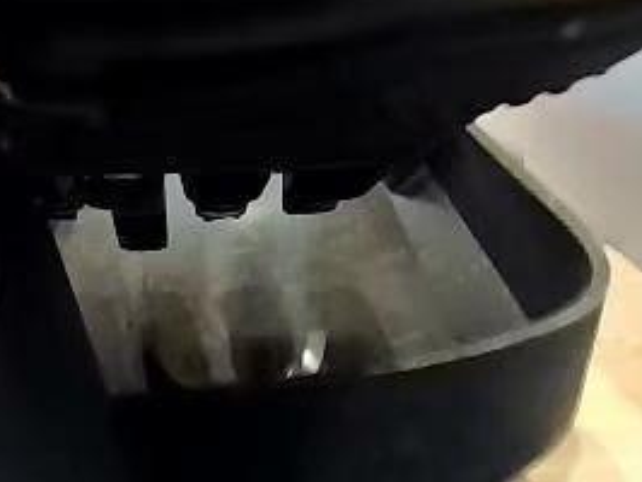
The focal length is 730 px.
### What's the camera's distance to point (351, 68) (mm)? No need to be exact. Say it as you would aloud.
Sixty-two millimetres.

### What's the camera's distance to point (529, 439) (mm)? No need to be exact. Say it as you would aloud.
One hundred nineteen millimetres.

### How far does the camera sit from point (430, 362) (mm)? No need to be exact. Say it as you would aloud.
Ninety-five millimetres.

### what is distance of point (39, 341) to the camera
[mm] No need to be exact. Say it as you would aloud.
Fifty-eight millimetres.

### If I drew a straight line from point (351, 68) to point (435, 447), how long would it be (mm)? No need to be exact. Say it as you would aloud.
Sixty millimetres.

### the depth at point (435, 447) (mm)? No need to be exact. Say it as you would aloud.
One hundred three millimetres.

